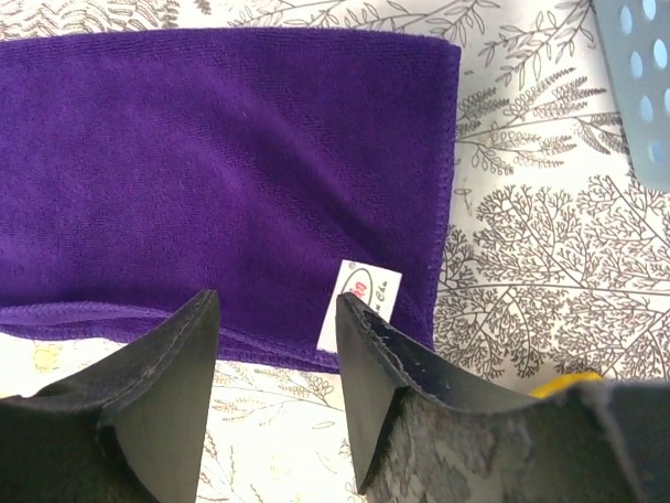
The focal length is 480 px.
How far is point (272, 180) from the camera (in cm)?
19.9
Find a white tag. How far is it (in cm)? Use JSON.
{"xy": [363, 279], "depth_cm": 19.6}
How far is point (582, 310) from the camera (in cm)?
18.9
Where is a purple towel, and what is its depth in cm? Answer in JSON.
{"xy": [68, 178], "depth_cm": 22.4}
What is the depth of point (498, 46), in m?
0.183
